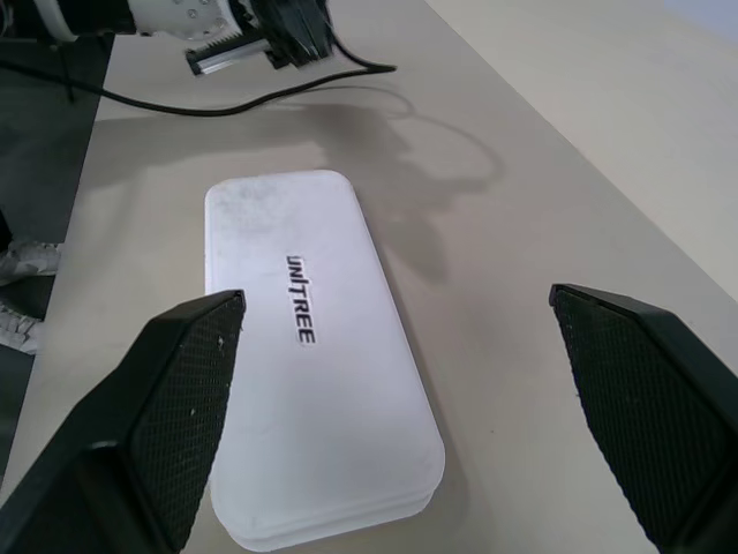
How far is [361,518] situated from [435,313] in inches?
4.37

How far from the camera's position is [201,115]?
0.35m

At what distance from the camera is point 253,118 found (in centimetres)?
35.7

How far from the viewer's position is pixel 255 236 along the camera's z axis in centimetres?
24.0

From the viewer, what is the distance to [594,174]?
0.35m

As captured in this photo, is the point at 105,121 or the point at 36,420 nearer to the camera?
the point at 36,420

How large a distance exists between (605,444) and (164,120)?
1.207 ft

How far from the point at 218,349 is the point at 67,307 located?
196mm

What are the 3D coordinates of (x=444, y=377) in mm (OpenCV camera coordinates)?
(39, 48, 215)

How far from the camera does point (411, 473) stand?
177 millimetres

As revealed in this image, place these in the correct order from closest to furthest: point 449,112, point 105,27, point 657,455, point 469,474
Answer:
1. point 657,455
2. point 469,474
3. point 105,27
4. point 449,112

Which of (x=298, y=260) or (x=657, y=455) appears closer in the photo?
(x=657, y=455)

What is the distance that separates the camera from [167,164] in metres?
0.32

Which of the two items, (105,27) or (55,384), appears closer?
(55,384)

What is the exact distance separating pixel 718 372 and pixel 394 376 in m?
0.14

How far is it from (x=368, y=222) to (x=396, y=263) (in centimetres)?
4.0

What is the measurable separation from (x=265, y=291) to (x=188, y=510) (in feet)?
0.50

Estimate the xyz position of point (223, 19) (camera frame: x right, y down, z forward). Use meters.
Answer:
(-0.086, -0.159, 0.277)

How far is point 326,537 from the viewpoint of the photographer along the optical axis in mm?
163

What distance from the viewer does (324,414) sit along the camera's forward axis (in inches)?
7.25

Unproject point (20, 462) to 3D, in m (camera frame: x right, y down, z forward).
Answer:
(-0.135, 0.073, 0.177)

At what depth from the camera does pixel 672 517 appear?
0.07 metres

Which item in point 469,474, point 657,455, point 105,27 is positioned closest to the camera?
point 657,455
